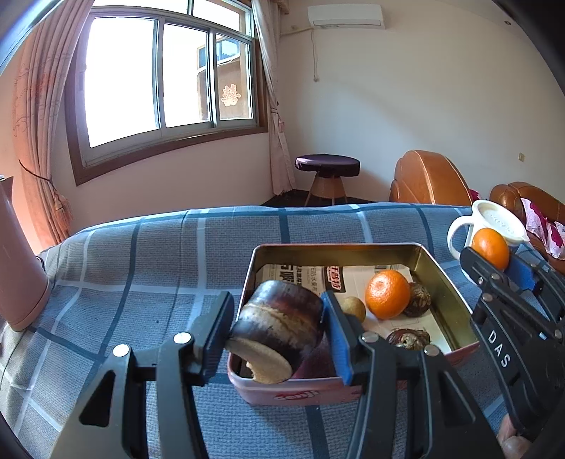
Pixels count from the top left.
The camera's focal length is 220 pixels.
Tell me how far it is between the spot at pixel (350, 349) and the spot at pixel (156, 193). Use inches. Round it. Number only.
52

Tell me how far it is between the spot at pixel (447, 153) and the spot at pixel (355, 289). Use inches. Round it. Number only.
95

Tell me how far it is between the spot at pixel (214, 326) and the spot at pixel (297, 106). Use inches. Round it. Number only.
99

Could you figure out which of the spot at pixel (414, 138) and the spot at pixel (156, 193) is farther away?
spot at pixel (414, 138)

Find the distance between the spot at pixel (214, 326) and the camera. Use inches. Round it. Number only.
3

